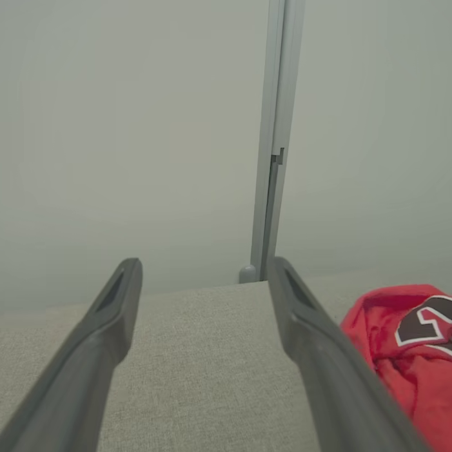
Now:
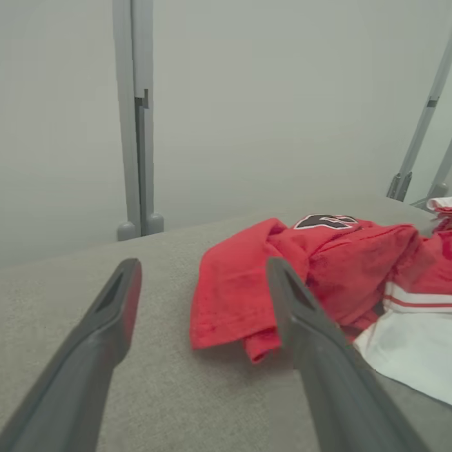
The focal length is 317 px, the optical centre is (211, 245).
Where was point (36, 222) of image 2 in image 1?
[175, 257]
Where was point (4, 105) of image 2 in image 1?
[168, 160]
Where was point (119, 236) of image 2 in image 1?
[240, 278]
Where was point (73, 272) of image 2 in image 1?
[227, 303]
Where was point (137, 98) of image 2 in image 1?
[273, 156]
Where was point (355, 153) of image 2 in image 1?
out of view
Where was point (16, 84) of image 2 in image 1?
[180, 144]
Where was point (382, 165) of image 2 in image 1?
out of view
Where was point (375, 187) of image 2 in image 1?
out of view
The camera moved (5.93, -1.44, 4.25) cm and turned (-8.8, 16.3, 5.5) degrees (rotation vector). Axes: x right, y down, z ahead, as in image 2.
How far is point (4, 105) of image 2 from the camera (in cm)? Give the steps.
Same point in image 1: (168, 160)
Lens distortion: too large to triangulate
Depth ~ 47.5 cm
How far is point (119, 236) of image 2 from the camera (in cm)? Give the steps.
Same point in image 1: (240, 278)
Lens distortion: small
Without the rotation = (240, 278) rotated by (8.8, -16.3, -5.5) degrees = (150, 230)
Shift in x = 150 - 119 = 31 px
Pixels from centre = 150 - 211 = -61 px
Depth = (focal length * move right - pixels from centre * move ahead) / shift = (317 * 5.93 - (-61) * 4.25) / 31 = (1879.81 - (-259.25)) / 31 = 2139.06 / 31 = 69.0 cm
